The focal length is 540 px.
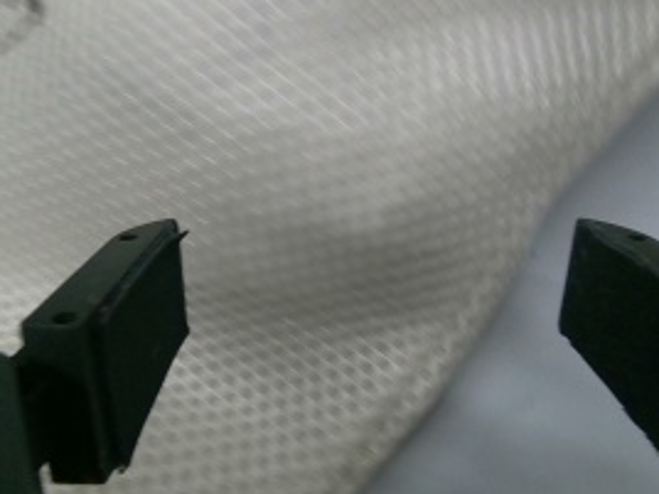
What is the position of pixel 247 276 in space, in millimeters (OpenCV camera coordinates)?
(-20, 7, 127)

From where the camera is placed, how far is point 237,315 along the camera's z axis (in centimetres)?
13.0

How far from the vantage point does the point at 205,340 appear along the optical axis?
0.431 feet

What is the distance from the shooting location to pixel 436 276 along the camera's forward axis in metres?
0.126

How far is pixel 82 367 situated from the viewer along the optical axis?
0.220ft

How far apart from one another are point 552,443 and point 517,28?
10.6cm

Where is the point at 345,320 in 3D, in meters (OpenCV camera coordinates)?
(0.004, 0.017, 0.126)

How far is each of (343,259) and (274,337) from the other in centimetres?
2.6

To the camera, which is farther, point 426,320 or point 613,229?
point 426,320

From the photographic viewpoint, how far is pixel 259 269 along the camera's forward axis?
126 mm

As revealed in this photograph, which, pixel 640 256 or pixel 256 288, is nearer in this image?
pixel 640 256

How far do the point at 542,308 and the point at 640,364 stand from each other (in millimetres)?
67

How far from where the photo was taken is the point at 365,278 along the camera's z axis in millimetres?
123

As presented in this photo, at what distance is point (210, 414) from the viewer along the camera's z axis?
12.2 centimetres

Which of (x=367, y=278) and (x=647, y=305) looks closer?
(x=647, y=305)

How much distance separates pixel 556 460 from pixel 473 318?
3.9 centimetres

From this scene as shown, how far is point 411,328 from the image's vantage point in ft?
0.415

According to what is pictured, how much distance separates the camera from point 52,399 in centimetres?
6.9

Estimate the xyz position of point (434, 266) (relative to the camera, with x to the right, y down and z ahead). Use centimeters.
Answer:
(2.4, 0.5, 12.5)

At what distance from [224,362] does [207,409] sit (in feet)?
0.038

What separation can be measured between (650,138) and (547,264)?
0.057 meters
